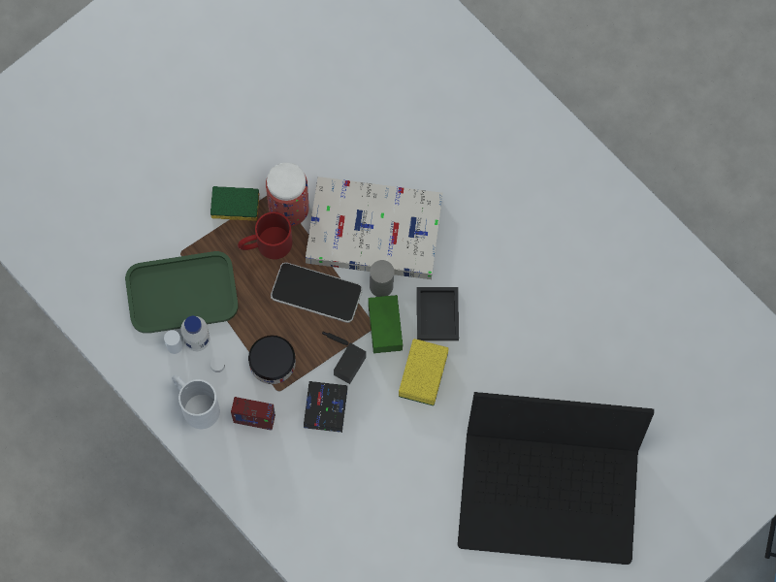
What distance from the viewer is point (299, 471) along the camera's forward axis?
11.421 feet

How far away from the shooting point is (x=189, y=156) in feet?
12.008

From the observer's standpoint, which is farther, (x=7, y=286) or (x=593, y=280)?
(x=7, y=286)

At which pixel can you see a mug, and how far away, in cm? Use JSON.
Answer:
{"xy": [271, 236], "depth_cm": 360.8}

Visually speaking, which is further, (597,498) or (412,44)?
(412,44)

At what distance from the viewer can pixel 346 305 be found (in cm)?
356.6

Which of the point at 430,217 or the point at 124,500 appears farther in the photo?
the point at 124,500

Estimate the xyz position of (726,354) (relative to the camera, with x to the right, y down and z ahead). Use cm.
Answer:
(62.1, 11.7, 356.0)

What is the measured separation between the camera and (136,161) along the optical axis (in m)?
3.655

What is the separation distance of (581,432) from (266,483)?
1.871 feet

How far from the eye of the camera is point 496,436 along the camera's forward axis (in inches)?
137.31

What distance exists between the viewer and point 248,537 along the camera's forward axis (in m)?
3.444

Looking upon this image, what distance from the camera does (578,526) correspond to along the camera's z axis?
3.447 meters

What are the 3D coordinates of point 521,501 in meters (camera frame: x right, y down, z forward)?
(0.238, 0.375, 3.459)

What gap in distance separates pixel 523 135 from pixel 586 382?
1.629 feet

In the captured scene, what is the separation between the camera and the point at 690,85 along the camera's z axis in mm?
4570

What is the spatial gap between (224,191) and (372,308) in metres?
0.361

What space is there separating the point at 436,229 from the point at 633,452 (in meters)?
0.546
